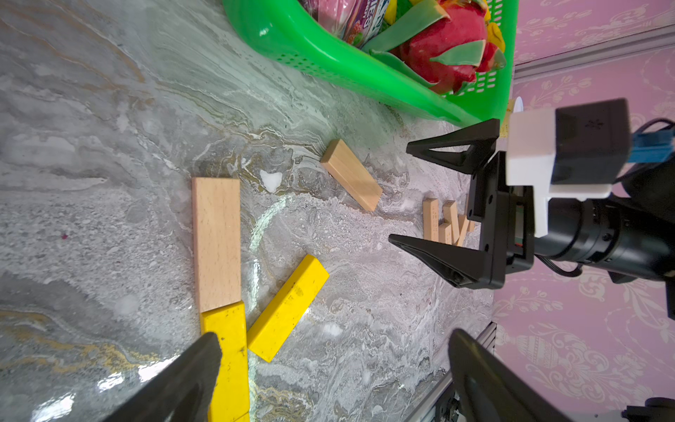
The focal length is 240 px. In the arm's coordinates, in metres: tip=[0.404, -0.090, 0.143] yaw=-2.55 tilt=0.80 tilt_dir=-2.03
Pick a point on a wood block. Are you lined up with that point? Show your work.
Wood block: pixel (341, 161)
Where the gripper would land, going straight down: (235, 265)
Offset right in the picture ≈ 0.109 m
Offset up in the picture ≈ 0.078 m
Picture right, in the arm's axes = (cos(yaw), sin(yaw)) = (cos(-2.55), sin(-2.55)) = (-0.830, -0.558)
Picture up, in the arm's axes = (-sin(yaw), cos(yaw)) = (0.558, -0.830)
Move = offset right × picture right + offset up × picture up = 0.109 × (-0.830, -0.558) + 0.078 × (0.558, -0.830) = (-0.047, -0.126) m
New position = tip + move = (0.404, -0.090) + (-0.047, -0.126) = (0.357, -0.216) m
Length of the move = √((-0.047)² + (-0.126)²) = 0.134 m
Lined up (within 0.02 m)? 0.134 ≥ 0.02, so no
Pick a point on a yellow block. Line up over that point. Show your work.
Yellow block: pixel (280, 317)
Where the gripper would land, going straight down: (235, 265)
Offset right in the picture ≈ 0.037 m
Offset up in the picture ≈ -0.054 m
Picture right, in the arm's axes = (cos(yaw), sin(yaw)) = (cos(-2.55), sin(-2.55)) = (-0.830, -0.558)
Picture up, in the arm's axes = (-sin(yaw), cos(yaw)) = (0.558, -0.830)
Move = offset right × picture right + offset up × picture up = 0.037 × (-0.830, -0.558) + (-0.054) × (0.558, -0.830) = (-0.061, 0.024) m
New position = tip + move = (0.404, -0.090) + (-0.061, 0.024) = (0.343, -0.066) m
Length of the move = √((-0.061)² + 0.024²) = 0.066 m
Lined up already (within 0.02 m)? 0.066 ≥ 0.02, so no
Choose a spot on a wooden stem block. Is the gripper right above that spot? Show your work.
Wooden stem block: pixel (430, 205)
Where the gripper would land, going straight down: (235, 265)
Offset right in the picture ≈ 0.305 m
Offset up in the picture ≈ 0.022 m
Picture right, in the arm's axes = (cos(yaw), sin(yaw)) = (cos(-2.55), sin(-2.55)) = (-0.830, -0.558)
Picture up, in the arm's axes = (-sin(yaw), cos(yaw)) = (0.558, -0.830)
Move = offset right × picture right + offset up × picture up = 0.305 × (-0.830, -0.558) + 0.022 × (0.558, -0.830) = (-0.241, -0.188) m
New position = tip + move = (0.404, -0.090) + (-0.241, -0.188) = (0.163, -0.278) m
Length of the move = √((-0.241)² + (-0.188)²) = 0.306 m
Lined up (within 0.02 m)? 0.306 ≥ 0.02, so no
